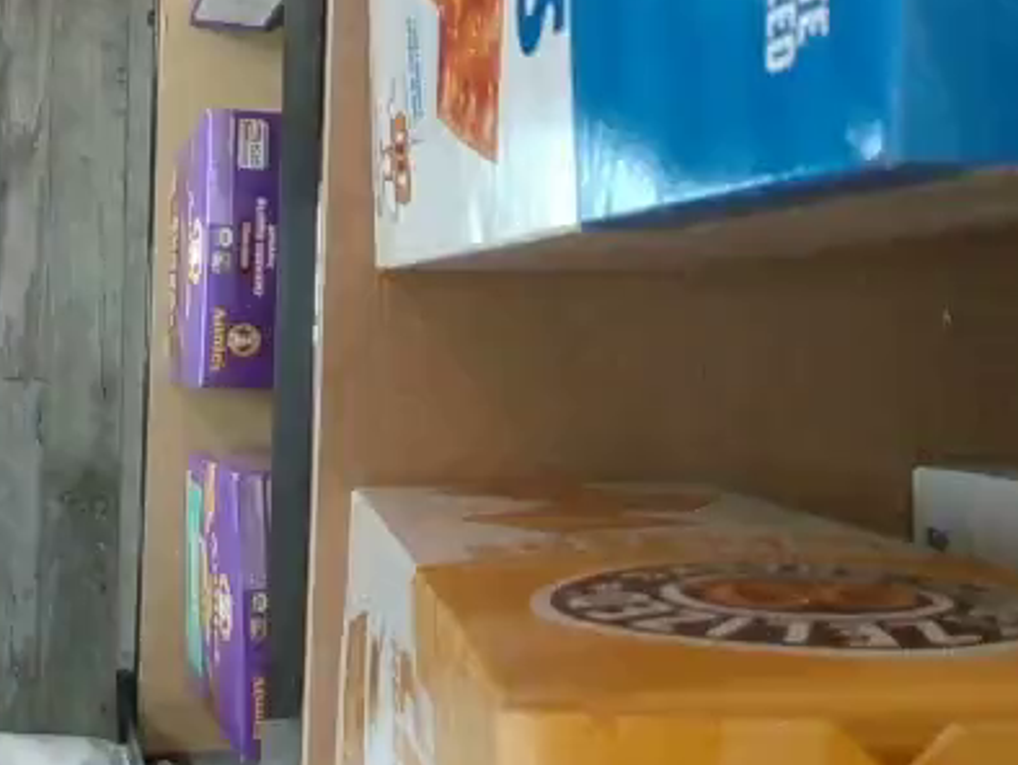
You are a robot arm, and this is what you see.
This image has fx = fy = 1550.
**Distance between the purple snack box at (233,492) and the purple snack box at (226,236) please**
Around 12.7 cm.

